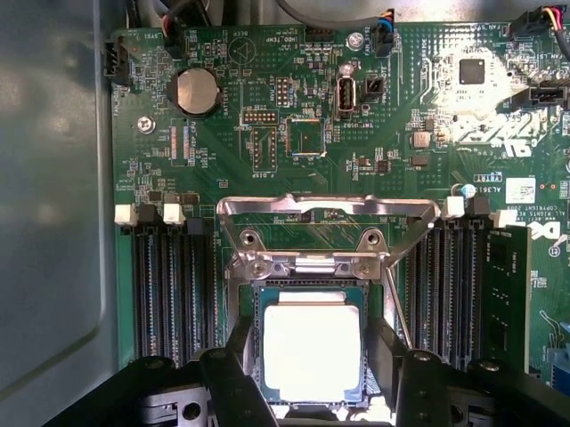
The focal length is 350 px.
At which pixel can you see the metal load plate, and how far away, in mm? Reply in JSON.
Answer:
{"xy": [325, 223], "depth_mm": 160}

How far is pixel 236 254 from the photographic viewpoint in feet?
0.522

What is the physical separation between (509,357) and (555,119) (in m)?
0.106

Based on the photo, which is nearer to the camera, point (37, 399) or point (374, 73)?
point (37, 399)

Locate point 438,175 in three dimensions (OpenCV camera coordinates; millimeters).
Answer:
(69, -19, 157)

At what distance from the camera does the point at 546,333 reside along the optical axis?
16.0cm

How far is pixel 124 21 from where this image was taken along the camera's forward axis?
168 mm

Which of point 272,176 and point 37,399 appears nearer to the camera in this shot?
point 37,399

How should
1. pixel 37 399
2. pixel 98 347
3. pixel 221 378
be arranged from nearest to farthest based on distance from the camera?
pixel 221 378 → pixel 37 399 → pixel 98 347

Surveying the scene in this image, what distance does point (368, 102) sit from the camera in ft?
0.514

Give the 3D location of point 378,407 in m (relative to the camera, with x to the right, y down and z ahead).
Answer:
(0.043, 0.087, 0.158)

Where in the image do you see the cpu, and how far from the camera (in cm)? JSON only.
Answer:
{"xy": [312, 351], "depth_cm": 15.5}

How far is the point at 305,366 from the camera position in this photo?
0.155m

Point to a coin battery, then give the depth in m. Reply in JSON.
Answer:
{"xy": [197, 92], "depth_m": 0.154}

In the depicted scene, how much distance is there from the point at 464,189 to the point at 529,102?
4.6 cm

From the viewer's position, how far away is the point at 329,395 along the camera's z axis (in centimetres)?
15.6

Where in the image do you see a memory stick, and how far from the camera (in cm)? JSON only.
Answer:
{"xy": [508, 294], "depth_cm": 13.7}

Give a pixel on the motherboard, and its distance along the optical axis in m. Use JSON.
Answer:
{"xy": [303, 133], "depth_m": 0.158}

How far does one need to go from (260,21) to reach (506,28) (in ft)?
0.369

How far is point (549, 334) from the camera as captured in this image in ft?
0.524

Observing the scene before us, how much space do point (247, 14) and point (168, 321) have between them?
15.4cm

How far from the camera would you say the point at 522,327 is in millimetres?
129
